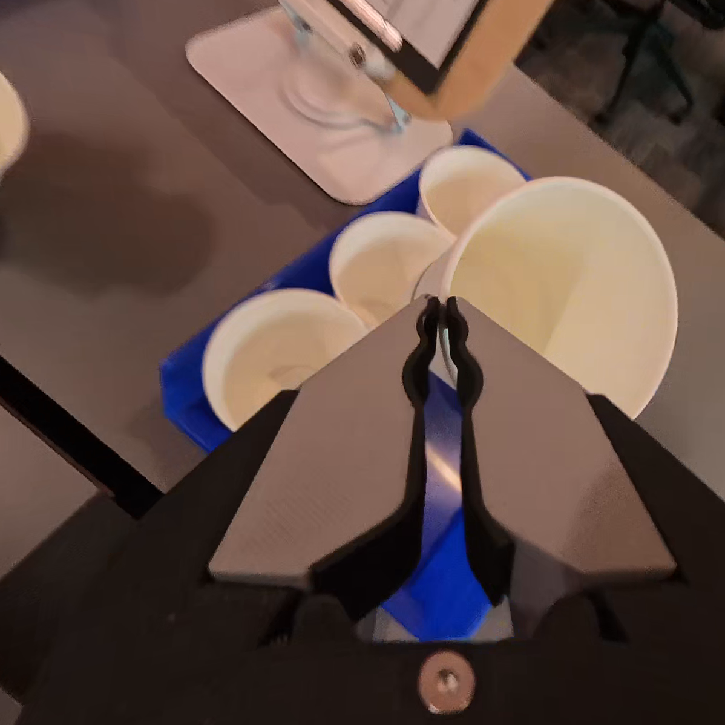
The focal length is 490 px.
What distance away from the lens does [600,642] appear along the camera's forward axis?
2.04 inches

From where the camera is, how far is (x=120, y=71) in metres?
0.461

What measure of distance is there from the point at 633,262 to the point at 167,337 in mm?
323

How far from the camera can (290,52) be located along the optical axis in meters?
0.497

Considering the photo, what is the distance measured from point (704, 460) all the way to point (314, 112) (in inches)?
19.46

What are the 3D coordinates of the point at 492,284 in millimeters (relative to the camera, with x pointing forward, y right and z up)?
(188, 54, 32)

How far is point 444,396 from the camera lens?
392mm

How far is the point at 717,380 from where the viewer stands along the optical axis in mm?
442

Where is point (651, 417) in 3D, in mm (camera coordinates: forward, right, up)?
(418, 274, -51)

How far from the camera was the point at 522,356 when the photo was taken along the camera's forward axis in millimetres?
102

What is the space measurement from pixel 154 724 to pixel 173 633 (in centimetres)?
1.2

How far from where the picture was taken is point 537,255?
0.575 ft

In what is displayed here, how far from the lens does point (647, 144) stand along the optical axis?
5.502 ft

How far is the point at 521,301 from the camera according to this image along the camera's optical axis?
18.9cm

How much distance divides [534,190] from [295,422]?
0.113m

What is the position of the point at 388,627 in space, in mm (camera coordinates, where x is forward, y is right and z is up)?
(336, 22, -177)
